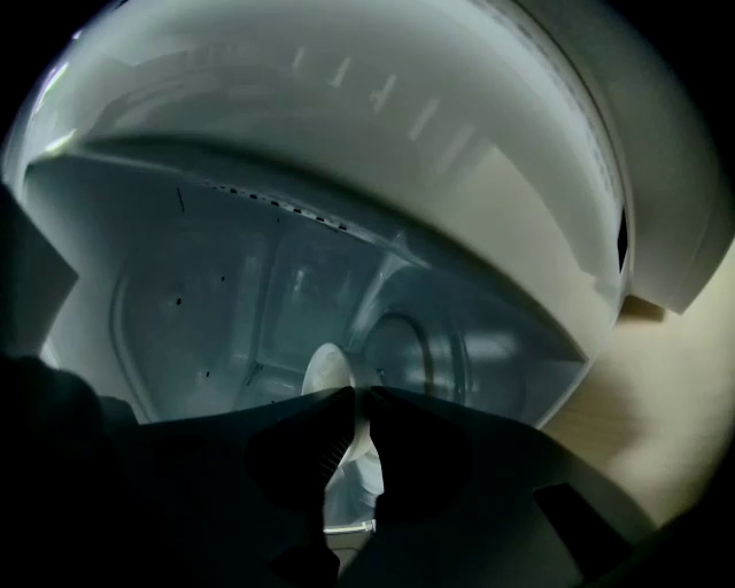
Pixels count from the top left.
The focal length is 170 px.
The z-distance from the camera to point (378, 320) is 24 centimeters.
The camera is separated from point (368, 438) by 10 centimeters.
Of point (363, 423) and point (389, 289), the one with the larger depth is point (389, 289).
The estimated depth of point (373, 292) from the camera is 28 centimeters.
Going straight from point (371, 334) to point (283, 368) covers 19 centimeters.
The distance separating point (368, 438) and point (378, 320) is roughly 15 centimeters.
